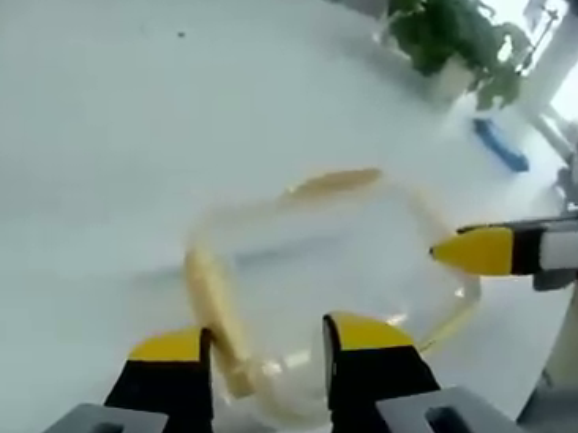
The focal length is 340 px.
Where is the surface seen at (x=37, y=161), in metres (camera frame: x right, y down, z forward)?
(-0.185, -0.034, 0.194)

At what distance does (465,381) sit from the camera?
0.23 m

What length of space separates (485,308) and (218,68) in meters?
0.42

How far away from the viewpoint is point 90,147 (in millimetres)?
225

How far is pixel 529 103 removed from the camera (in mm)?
3325

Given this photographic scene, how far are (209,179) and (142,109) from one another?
99 millimetres

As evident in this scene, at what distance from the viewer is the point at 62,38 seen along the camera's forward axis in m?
0.29

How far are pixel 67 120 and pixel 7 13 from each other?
11.44 inches

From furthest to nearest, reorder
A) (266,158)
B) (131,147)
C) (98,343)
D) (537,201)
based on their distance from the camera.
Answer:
(537,201)
(266,158)
(131,147)
(98,343)

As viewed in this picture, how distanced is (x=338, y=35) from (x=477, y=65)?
0.35 m

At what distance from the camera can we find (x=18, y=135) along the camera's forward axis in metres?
0.20

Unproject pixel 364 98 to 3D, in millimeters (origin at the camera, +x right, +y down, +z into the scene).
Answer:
(123, -186, 508)

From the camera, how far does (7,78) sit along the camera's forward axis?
0.722 ft

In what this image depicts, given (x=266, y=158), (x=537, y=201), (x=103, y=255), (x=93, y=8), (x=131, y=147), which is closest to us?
(x=103, y=255)

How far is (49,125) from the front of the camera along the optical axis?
21.7 cm

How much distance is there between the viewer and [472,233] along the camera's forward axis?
0.17 m

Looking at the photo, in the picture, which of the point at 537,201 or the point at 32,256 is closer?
the point at 32,256

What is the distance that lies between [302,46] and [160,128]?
0.40 m

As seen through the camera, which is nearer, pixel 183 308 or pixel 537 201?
pixel 183 308

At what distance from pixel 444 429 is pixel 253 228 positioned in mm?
202

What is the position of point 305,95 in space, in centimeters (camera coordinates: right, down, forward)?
(2.3, -16.0, 42.6)

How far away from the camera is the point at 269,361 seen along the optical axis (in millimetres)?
188

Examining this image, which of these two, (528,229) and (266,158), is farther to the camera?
(266,158)
